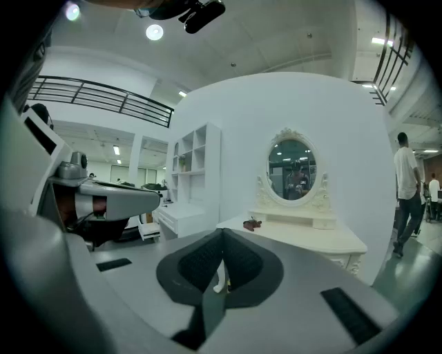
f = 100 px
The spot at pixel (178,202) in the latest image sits 1.70 meters from the camera.
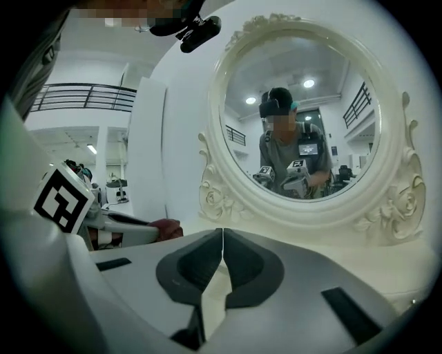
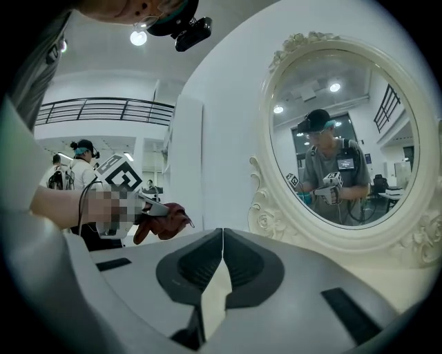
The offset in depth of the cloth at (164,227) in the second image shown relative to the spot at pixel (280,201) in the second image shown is -0.05 meters.
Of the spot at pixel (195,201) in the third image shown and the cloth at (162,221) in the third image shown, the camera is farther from the spot at pixel (195,201) in the third image shown.
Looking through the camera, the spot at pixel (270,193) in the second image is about 0.24 meters away.
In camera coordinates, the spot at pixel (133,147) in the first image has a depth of 2.32 meters.
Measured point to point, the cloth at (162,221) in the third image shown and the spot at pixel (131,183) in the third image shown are 0.14 meters apart.
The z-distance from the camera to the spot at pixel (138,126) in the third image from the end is 2.43 meters.
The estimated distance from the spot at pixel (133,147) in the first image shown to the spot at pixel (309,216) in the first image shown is 3.69 meters.
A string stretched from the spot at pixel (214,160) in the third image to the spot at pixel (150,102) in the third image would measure 4.05 meters.
